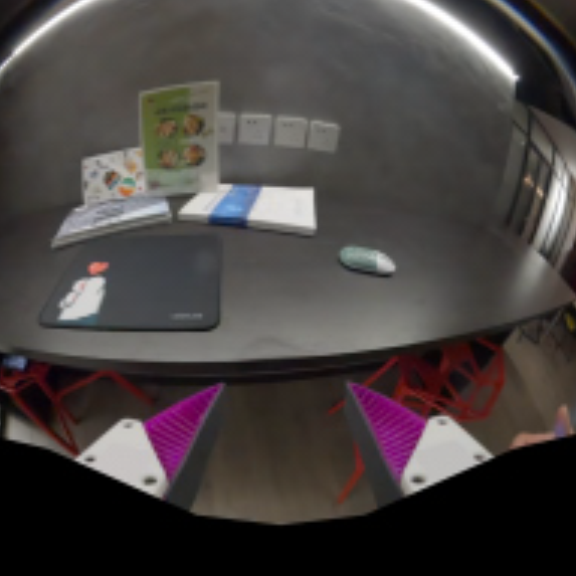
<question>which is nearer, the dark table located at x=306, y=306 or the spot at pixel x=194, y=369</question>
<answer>the spot at pixel x=194, y=369</answer>
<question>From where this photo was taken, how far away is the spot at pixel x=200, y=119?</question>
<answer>roughly 53.2 centimetres</answer>
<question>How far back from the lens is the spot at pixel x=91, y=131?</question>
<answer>roughly 50.0 centimetres</answer>
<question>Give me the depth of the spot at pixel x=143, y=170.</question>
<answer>roughly 58.1 centimetres</answer>
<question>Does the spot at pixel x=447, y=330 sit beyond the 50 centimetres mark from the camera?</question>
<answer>no</answer>
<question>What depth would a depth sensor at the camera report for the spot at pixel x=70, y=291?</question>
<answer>roughly 30.6 centimetres</answer>
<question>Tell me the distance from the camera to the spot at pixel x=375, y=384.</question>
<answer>roughly 139.4 centimetres</answer>
